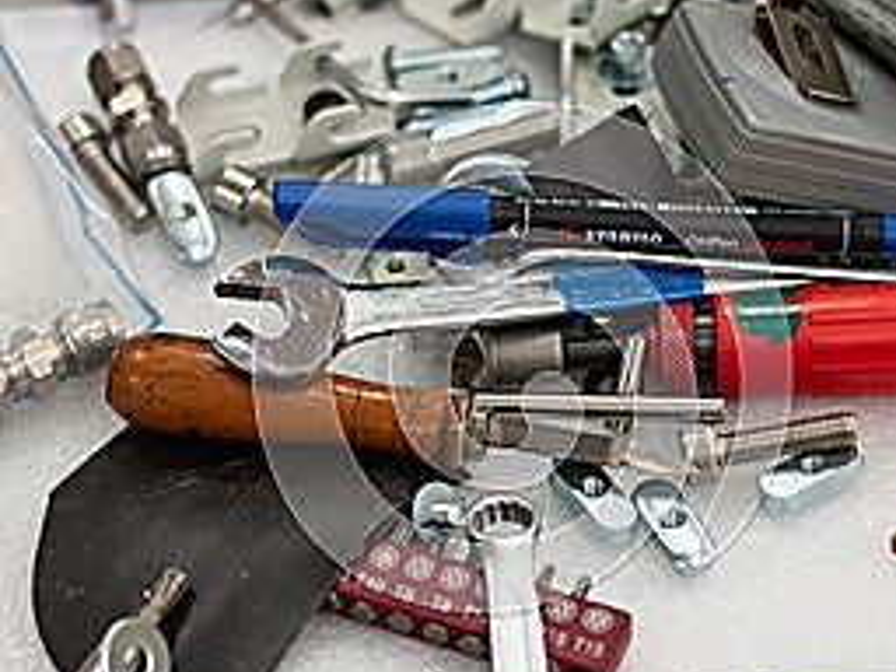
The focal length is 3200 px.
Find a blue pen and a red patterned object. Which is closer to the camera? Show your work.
Blue pen: pixel (589, 222), depth ≈ 68.5 cm
Red patterned object: pixel (463, 610), depth ≈ 61.9 cm
Compare the depths: 61.9 < 68.5
Closer to the camera: red patterned object
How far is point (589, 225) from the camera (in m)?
0.69
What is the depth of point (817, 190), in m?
0.69
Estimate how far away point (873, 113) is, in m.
0.70
